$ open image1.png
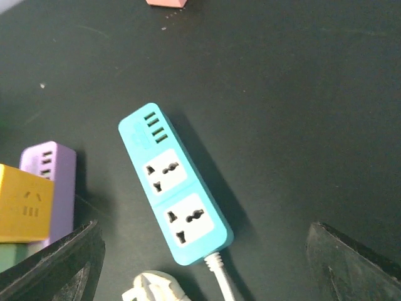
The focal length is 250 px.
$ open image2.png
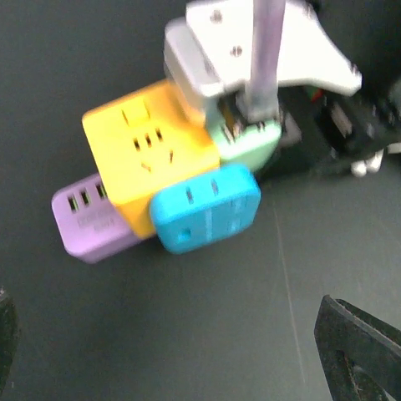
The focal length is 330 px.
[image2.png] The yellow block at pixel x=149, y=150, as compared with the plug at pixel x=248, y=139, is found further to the left in the image.
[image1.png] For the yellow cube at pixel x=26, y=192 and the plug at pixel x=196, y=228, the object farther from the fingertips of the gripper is the yellow cube.
